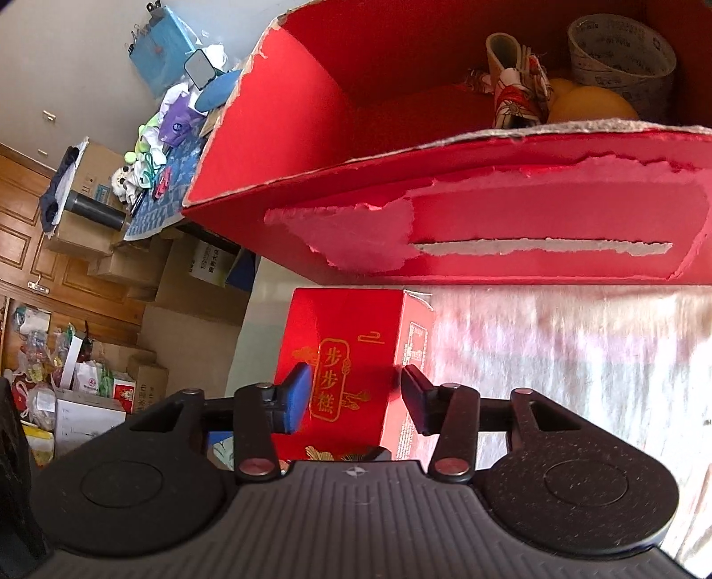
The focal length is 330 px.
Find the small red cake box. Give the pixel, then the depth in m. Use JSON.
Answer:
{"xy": [356, 356], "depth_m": 0.173}

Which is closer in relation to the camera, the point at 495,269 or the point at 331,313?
the point at 495,269

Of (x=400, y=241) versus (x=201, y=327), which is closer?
(x=400, y=241)

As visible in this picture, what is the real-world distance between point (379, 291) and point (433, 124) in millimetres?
160

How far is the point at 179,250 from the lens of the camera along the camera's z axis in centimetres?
112.3

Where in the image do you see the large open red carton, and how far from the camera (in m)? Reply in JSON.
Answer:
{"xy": [489, 213], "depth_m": 0.108}

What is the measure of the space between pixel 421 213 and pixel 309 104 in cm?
18.1

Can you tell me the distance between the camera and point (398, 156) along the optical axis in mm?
89

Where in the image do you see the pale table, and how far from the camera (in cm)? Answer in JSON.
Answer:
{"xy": [556, 356], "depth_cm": 15.5}

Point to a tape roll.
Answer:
[623,49]

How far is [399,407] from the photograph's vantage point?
0.164 m

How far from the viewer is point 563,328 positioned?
0.157 meters

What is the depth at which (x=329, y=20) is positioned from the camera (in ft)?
0.639

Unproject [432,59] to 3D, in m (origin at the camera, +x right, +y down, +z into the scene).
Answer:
(0.063, -0.189, 0.222)

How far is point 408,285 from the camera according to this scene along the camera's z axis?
0.705 feet

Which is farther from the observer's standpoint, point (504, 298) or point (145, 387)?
point (145, 387)

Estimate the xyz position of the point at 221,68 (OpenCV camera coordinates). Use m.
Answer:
(-0.317, -0.515, 0.606)

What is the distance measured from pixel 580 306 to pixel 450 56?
0.212m

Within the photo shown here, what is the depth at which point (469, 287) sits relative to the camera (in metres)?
0.194

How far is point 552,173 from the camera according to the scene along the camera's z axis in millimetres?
77

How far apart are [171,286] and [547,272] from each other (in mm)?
1255
